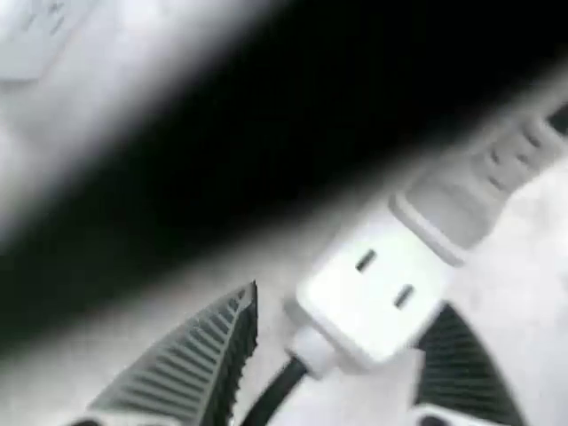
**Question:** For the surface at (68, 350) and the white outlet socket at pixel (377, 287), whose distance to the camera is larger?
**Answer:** surface at (68, 350)

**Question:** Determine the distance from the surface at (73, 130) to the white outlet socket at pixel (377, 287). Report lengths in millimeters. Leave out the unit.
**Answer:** 89

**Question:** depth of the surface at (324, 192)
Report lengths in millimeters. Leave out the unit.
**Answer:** 112

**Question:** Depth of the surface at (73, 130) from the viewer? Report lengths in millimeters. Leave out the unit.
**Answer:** 111

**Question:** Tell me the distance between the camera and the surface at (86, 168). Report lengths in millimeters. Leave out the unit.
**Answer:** 114

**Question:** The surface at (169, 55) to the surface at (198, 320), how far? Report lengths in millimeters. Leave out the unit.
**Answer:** 69

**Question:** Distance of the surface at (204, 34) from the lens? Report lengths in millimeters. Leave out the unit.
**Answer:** 100

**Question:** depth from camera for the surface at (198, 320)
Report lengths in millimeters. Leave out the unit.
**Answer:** 107

